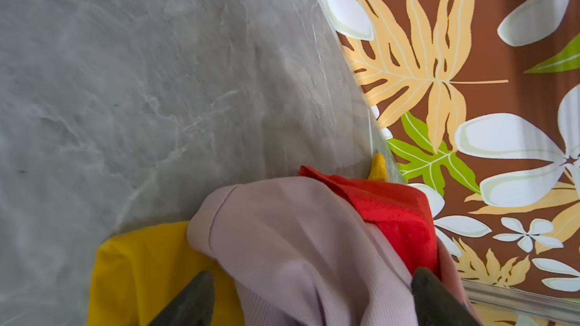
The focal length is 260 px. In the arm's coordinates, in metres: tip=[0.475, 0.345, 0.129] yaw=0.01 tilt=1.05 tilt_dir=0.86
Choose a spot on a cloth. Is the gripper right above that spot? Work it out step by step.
Cloth: at (146, 266)
Where the gripper would land: (220, 262)
Offset right in the image ≈ -0.025 m
Offset up in the image ≈ -0.001 m
Image right, in the arm's axes = (cos(yaw), sin(yaw)) = (cos(0.01), sin(0.01)) = (1.000, 0.010)
Image up, in the arm's axes = (-sin(yaw), cos(yaw)) = (-0.010, 1.000)
Move = offset right · image right + offset up · image up = -0.025 · (1.000, 0.010) + (-0.001) · (-0.010, 1.000) = (-0.025, -0.001) m
New position = tip + move = (0.475, 0.345) + (-0.025, -0.001) = (0.450, 0.344) m
Distance to move = √((-0.025)² + (-0.001)²) = 0.025 m
Lined up (within 0.02 m)? 0.025 ≥ 0.02, so no
